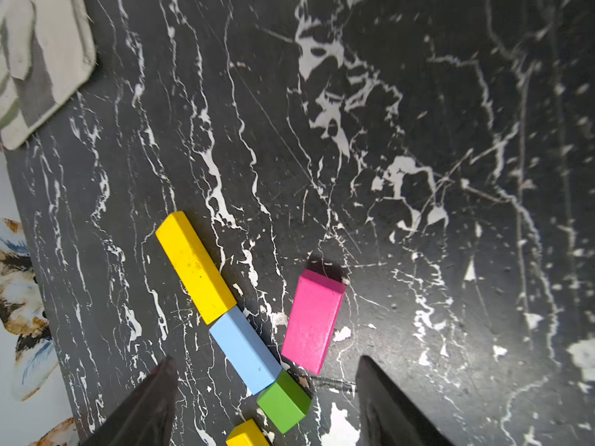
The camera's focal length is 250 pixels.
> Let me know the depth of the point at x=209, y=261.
Approx. 19.9 centimeters.
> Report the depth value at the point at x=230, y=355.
Approx. 19.3 centimeters.
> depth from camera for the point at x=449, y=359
Approx. 15.3 centimeters.
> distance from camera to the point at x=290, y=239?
Approx. 17.7 centimeters.
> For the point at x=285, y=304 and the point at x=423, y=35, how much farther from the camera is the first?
Approx. 5.0 centimeters.
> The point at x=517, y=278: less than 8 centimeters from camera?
No.
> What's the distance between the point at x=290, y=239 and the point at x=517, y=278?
Approx. 12.1 centimeters.
